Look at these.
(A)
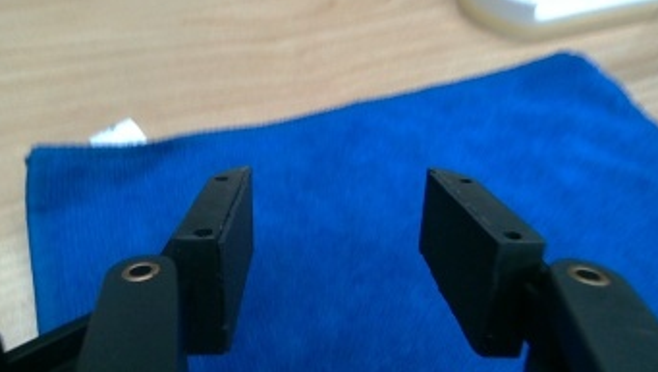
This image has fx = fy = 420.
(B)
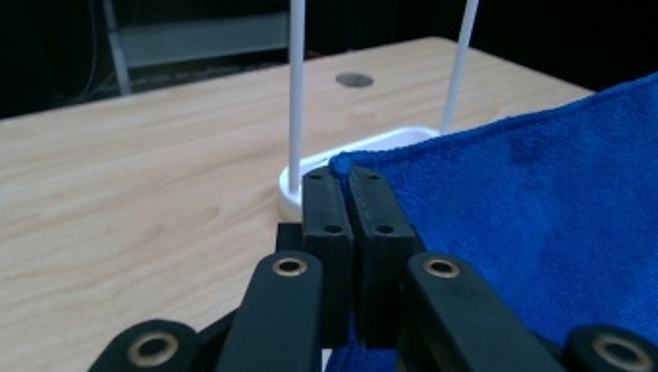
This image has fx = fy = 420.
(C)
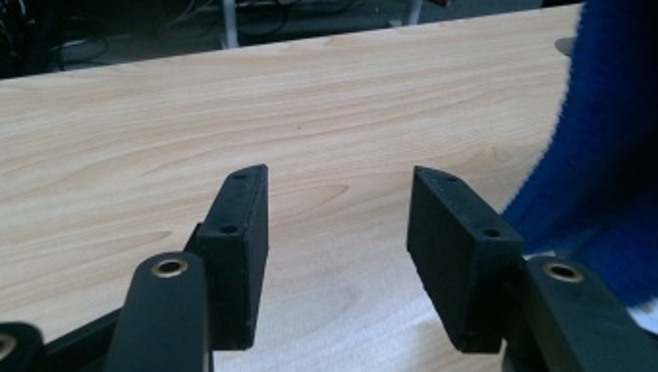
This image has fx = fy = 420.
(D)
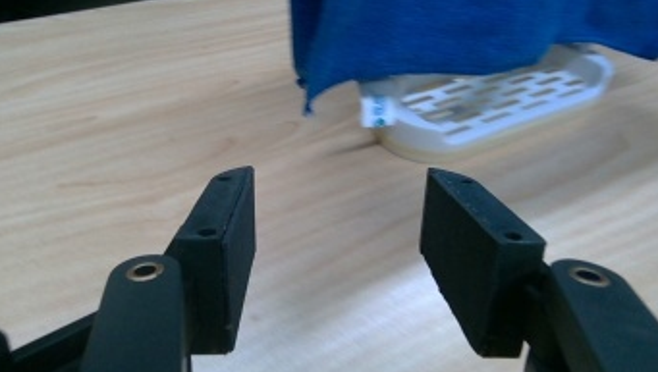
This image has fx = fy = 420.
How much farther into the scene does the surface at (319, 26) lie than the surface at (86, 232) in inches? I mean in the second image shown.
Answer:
about 83.7 inches
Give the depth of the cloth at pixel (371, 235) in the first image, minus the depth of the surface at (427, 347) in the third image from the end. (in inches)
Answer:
4.0 inches
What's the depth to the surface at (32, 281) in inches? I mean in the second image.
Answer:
about 9.7 inches
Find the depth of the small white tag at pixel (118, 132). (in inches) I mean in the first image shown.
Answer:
about 7.2 inches
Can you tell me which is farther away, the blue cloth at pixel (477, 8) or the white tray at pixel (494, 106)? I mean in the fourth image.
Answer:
the white tray
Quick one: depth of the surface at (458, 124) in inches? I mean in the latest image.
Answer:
about 9.9 inches
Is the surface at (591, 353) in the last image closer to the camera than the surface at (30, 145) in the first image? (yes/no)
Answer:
yes
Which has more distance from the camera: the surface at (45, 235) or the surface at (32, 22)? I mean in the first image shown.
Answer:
the surface at (32, 22)
